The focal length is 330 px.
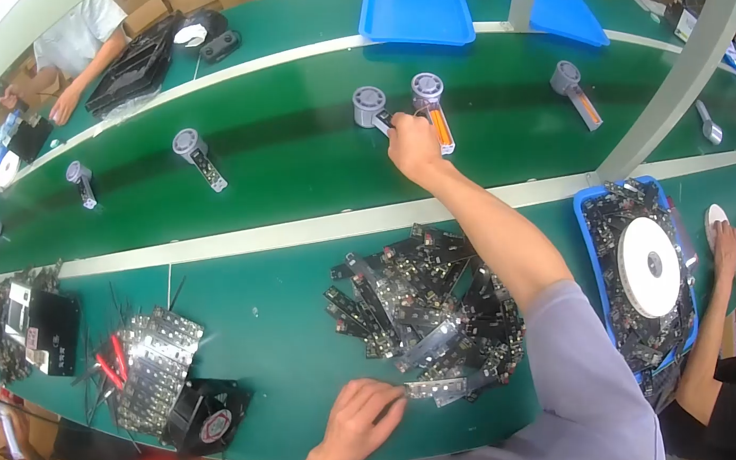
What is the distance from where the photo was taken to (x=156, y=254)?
1.721 ft

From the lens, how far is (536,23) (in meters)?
0.618

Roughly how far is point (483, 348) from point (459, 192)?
0.717 ft

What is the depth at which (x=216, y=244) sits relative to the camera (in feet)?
1.732

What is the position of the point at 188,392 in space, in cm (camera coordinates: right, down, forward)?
(-22.1, 21.3, 33.5)

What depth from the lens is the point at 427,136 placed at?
1.484 ft

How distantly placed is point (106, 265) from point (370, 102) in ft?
2.038

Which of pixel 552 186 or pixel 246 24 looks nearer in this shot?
pixel 552 186

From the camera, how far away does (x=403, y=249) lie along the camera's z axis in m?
0.482

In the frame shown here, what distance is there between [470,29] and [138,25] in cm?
267.4

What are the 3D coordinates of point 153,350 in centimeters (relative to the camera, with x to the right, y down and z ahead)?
(-33.6, 19.9, 41.6)

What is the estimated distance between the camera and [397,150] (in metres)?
0.474

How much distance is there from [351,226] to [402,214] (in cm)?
8.1

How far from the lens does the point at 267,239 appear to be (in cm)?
51.9

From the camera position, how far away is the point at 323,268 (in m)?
0.487

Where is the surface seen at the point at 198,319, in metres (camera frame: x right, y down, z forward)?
(-0.276, 0.152, 0.476)

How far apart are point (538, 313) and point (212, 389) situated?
411mm

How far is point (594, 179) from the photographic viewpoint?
51.1cm

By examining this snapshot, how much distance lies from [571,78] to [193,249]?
82.9cm
